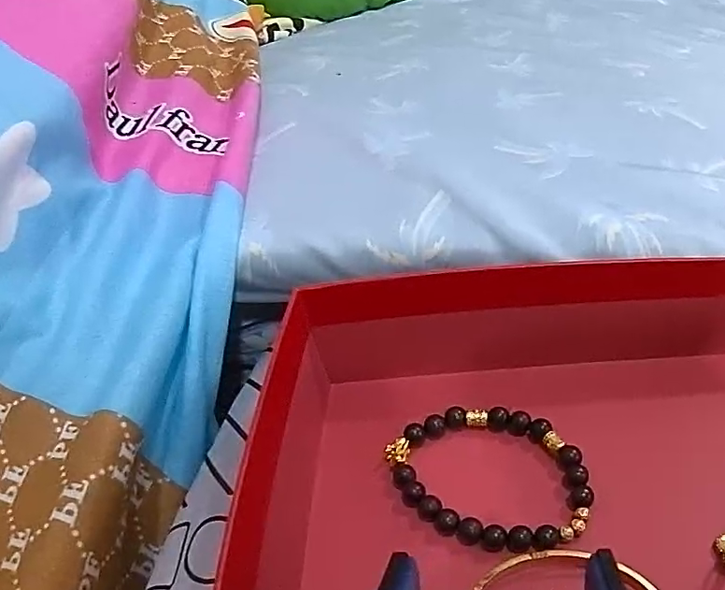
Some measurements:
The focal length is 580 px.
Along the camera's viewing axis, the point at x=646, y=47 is 43 cm out.
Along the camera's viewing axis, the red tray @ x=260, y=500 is 15 cm out.
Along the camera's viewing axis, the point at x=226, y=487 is 20 cm out.
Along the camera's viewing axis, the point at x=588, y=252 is 21 cm out.
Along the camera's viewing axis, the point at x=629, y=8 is 57 cm out.
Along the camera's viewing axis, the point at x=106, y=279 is 26 cm out.
